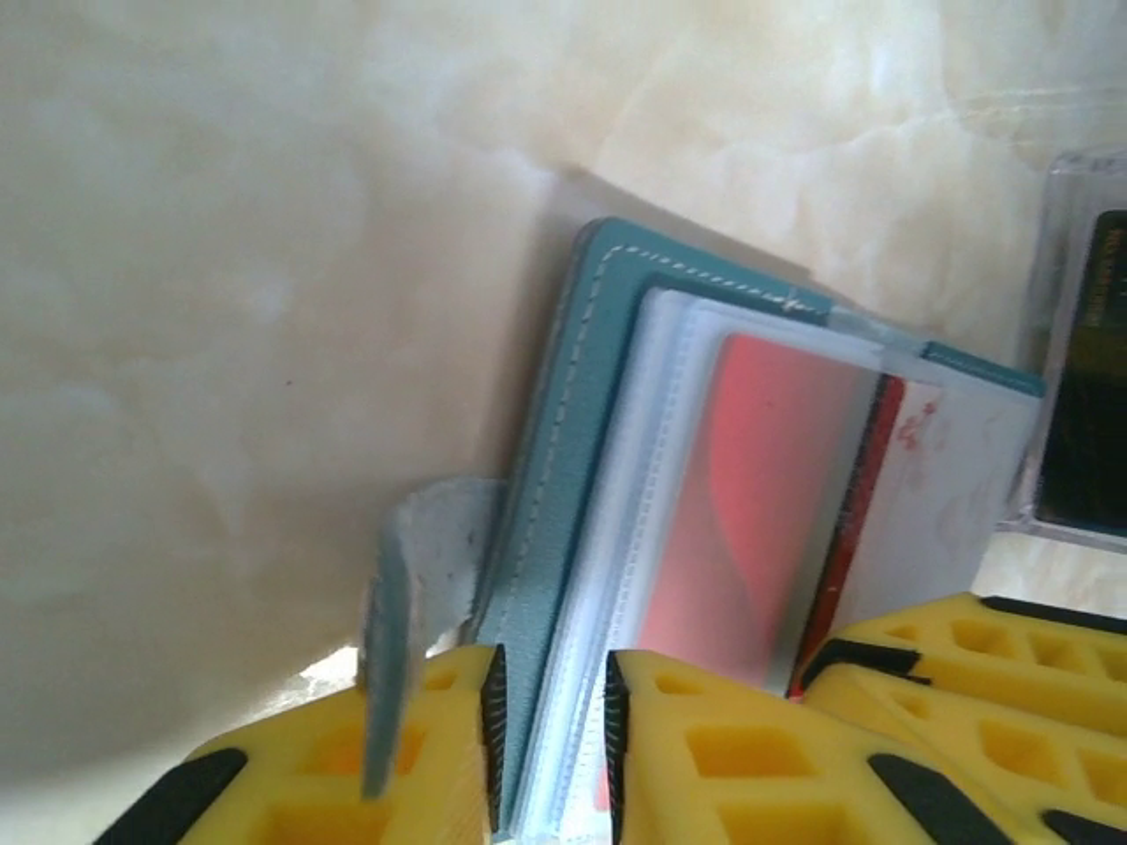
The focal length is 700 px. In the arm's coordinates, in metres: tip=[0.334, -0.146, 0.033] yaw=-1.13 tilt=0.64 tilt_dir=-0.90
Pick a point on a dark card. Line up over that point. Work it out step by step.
Dark card: pixel (1089, 352)
Spot straight below the gripper: (514, 641)
Gap right in the image ≈ 0.170 m
Gap up in the image ≈ 0.026 m
Image right, in the arm's axes = (cos(yaw), sin(yaw)) = (cos(-1.13), sin(-1.13)) = (0.427, -0.904)
Image up, in the arm's axes = (-sin(yaw), cos(yaw)) = (0.904, 0.427)
Move = gap right × image right + gap up × image up = 0.170 × (0.427, -0.904) + 0.026 × (0.904, 0.427) = (0.096, -0.143) m
Goal = tip + move = (0.334, -0.146) + (0.096, -0.143) = (0.430, -0.289) m
Distance to move = √(0.096² + (-0.143)²) = 0.172 m
Lined up already (within 0.02 m)? 0.172 ≥ 0.02, so no
